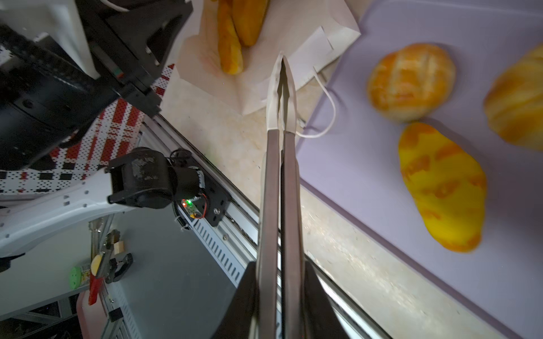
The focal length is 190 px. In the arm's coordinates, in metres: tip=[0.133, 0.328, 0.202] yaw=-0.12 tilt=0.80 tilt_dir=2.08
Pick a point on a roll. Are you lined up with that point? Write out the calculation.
Roll: pixel (411, 82)
Where the gripper would land, going straight down: (346, 224)
Offset right in the image ≈ 0.081 m
Offset up in the image ≈ 0.142 m
Image right, in the arm's axes = (cos(yaw), sin(yaw)) = (cos(-0.12), sin(-0.12)) = (0.993, -0.120)
Image up, in the arm's axes = (-sin(yaw), cos(yaw)) = (0.120, 0.993)
Move = offset right * image right + offset up * image up = 0.081 * (0.993, -0.120) + 0.142 * (0.120, 0.993) = (0.097, 0.131) m
New position = tip + move = (0.133, 0.328) + (0.097, 0.131) = (0.230, 0.459) m
Length of the move = sqrt(0.097^2 + 0.131^2) = 0.163 m
Lined up (within 0.02 m)? 0.163 >= 0.02, so no
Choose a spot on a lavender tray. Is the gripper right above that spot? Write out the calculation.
Lavender tray: pixel (352, 146)
Where the gripper would land, going straight down: (346, 224)
Offset right in the image ≈ 0.015 m
Offset up in the image ≈ 0.100 m
Image right, in the arm's axes = (cos(yaw), sin(yaw)) = (cos(-0.12), sin(-0.12)) = (0.993, -0.120)
Image up, in the arm's axes = (-sin(yaw), cos(yaw)) = (0.120, 0.993)
Move = offset right * image right + offset up * image up = 0.015 * (0.993, -0.120) + 0.100 * (0.120, 0.993) = (0.027, 0.098) m
New position = tip + move = (0.133, 0.328) + (0.027, 0.098) = (0.160, 0.426) m
Length of the move = sqrt(0.027^2 + 0.098^2) = 0.102 m
Lined up (within 0.02 m)? 0.102 >= 0.02, so no
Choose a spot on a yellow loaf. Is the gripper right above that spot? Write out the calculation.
Yellow loaf: pixel (440, 188)
Where the gripper would land, going straight down: (346, 224)
Offset right in the image ≈ 0.096 m
Offset up in the image ≈ 0.043 m
Image right, in the arm's axes = (cos(yaw), sin(yaw)) = (cos(-0.12), sin(-0.12)) = (0.993, -0.120)
Image up, in the arm's axes = (-sin(yaw), cos(yaw)) = (0.120, 0.993)
Move = offset right * image right + offset up * image up = 0.096 * (0.993, -0.120) + 0.043 * (0.120, 0.993) = (0.100, 0.031) m
New position = tip + move = (0.133, 0.328) + (0.100, 0.031) = (0.233, 0.359) m
Length of the move = sqrt(0.100^2 + 0.031^2) = 0.105 m
Lined up (within 0.02 m)? 0.105 >= 0.02, so no
